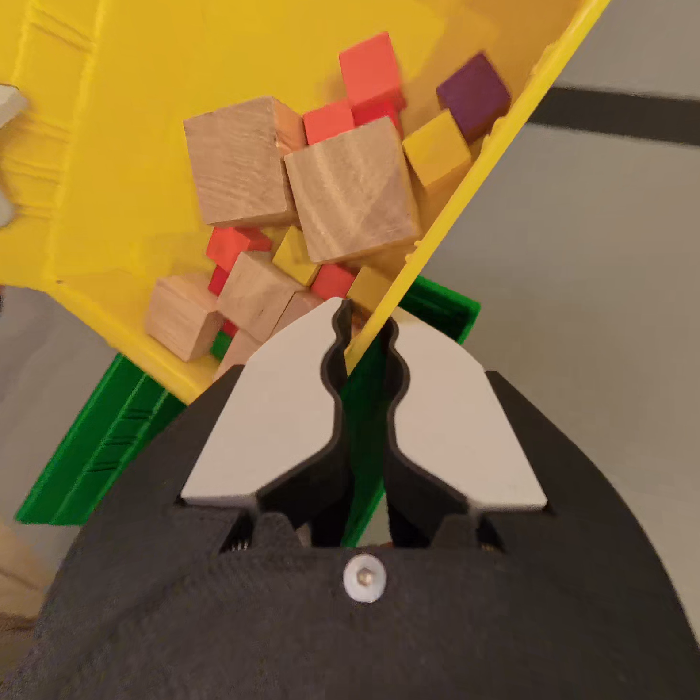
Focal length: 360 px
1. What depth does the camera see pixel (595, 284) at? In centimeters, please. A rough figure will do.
27
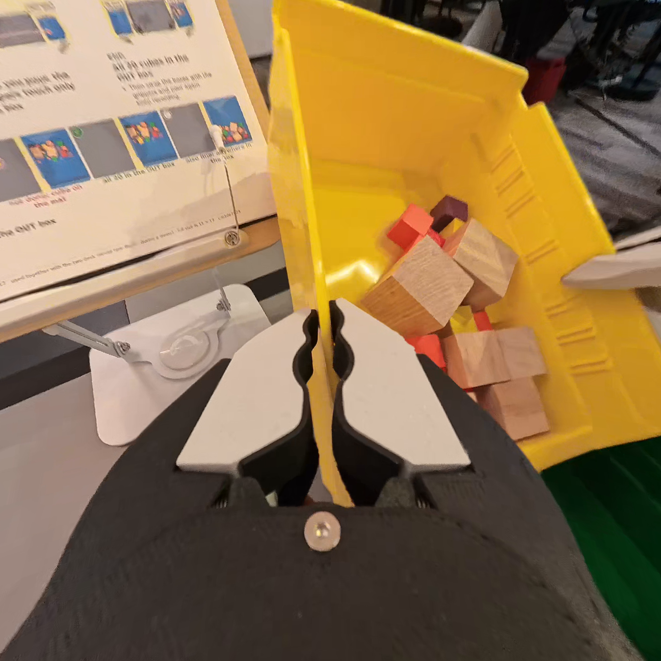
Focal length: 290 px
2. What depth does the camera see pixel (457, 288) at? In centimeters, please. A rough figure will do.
21
